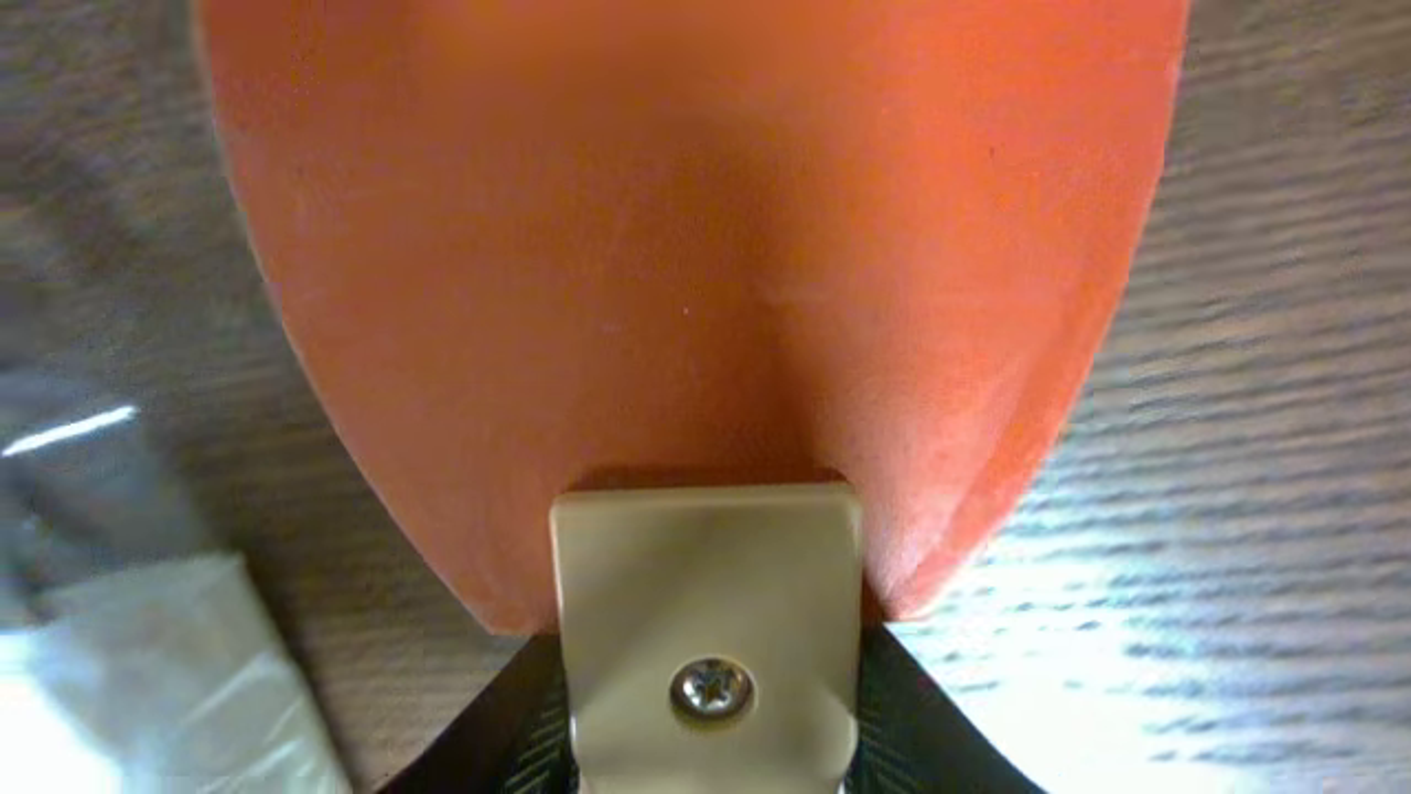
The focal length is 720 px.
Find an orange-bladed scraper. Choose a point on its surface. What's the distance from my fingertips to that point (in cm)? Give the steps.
Where the fingertips would meet: at (697, 657), depth: about 9.5 cm
Orange-bladed scraper: at (706, 263), depth: about 8.2 cm
Forward = object depth - fingertip depth = 8.2 - 9.5 = -1.3 cm
Right of the fingertips: about 0.1 cm
Down from the fingertips: about -5.0 cm
Distance = sqrt(forward^2 + right^2 + down^2) = sqrt((-1.3)^2 + 0.1^2 + (-5.0)^2) = 5.2 cm
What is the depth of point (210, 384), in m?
0.095
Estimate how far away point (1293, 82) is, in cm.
8.2
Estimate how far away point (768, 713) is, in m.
0.081
